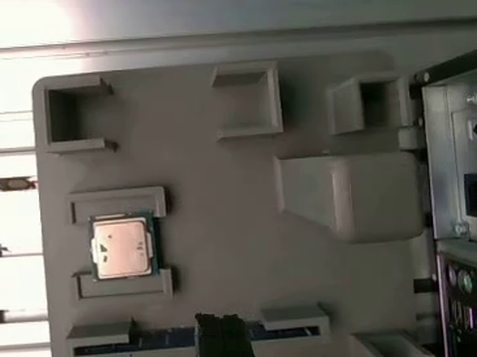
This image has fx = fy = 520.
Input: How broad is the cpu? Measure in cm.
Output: about 3.4 cm
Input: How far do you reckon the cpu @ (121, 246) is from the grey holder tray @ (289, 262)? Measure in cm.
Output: about 10.0 cm
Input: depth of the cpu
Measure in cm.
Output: about 29.2 cm
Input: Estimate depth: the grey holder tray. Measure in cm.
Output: about 30.6 cm
